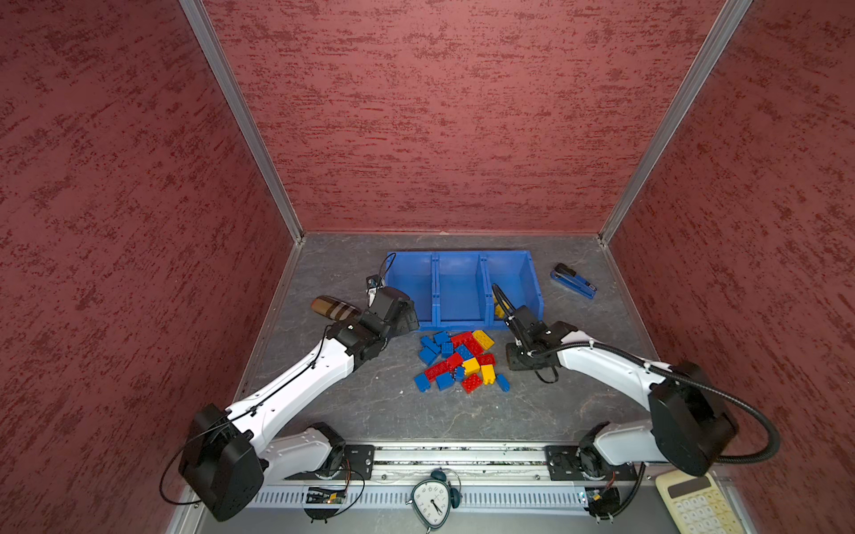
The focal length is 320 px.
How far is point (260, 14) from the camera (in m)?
0.735
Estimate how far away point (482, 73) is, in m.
0.818
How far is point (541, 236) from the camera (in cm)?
123.1
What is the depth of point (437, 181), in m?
1.082
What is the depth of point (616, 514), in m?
0.695
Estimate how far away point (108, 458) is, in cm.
56.0
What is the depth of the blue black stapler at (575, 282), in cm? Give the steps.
Opposite edges: (554, 268), (596, 296)
Actual span ≈ 16.0 cm
Span in the image = √((596 - 554)² + (296 - 268)²) = 50 px
Depth = focal length · actual span / span in the image = 320 · 16.0 / 50 = 102.4 cm
